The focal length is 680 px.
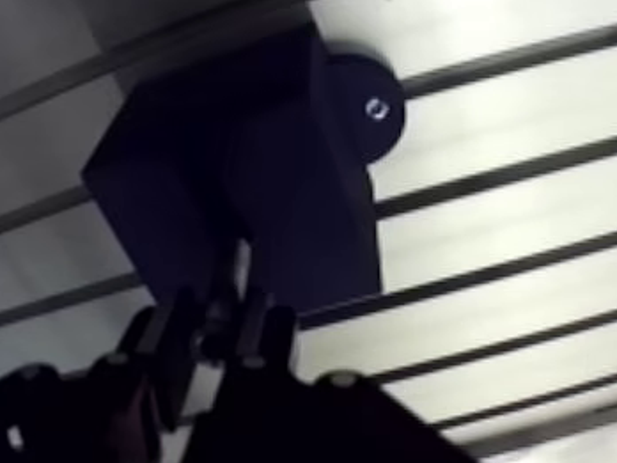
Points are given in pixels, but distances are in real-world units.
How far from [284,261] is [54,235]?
13.8 centimetres

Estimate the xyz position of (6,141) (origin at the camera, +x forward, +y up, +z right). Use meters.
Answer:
(0.271, 0.039, -0.130)

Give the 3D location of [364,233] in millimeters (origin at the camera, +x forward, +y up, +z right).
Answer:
(215, -1, 18)

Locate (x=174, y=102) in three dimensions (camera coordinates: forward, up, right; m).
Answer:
(0.225, 0.044, -0.045)

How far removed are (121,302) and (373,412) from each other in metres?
0.228

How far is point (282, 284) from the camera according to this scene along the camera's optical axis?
221mm

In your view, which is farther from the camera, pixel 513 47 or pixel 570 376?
pixel 570 376

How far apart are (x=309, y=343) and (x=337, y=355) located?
1.6 cm

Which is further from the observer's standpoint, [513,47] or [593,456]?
[593,456]

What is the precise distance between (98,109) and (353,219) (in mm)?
122

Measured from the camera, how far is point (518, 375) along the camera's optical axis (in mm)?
345

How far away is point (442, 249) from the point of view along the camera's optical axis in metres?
0.299

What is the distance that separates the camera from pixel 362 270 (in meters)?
0.217

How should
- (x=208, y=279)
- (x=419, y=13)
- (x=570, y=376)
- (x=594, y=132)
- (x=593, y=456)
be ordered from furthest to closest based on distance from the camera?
(x=593, y=456)
(x=570, y=376)
(x=594, y=132)
(x=419, y=13)
(x=208, y=279)

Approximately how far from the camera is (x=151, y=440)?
5.35 inches

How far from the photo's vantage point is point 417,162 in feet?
0.902

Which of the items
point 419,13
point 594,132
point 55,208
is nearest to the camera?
point 419,13

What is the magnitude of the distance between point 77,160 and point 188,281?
97mm

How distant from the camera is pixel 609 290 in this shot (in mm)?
312

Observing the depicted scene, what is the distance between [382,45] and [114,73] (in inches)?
4.09

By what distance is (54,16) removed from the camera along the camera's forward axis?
240 mm

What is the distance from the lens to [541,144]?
0.269m

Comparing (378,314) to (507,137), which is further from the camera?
(378,314)
